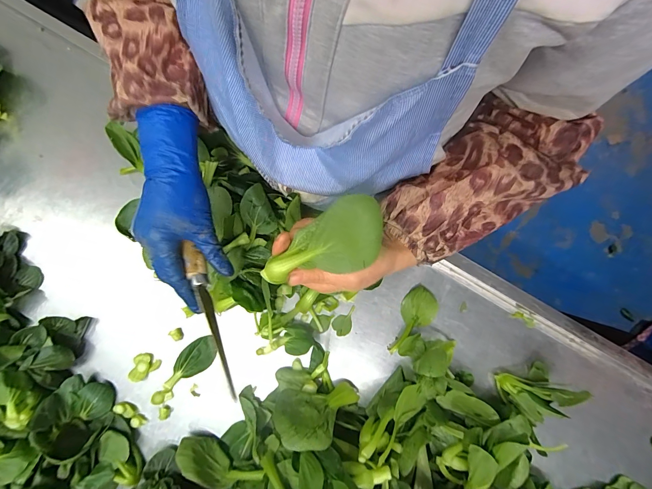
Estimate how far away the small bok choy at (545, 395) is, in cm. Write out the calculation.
Endpoints: (496, 372), (568, 417)
Physical size ~ 10.3 cm
Size in the image = sqrt((568 - 496)**2 + (417 - 372)**2) = 85 px
Focal length ~ 330 px
Distance from the camera = focal length * physical size / size in the image = 330 * 10.3 / 85 = 40.0 cm
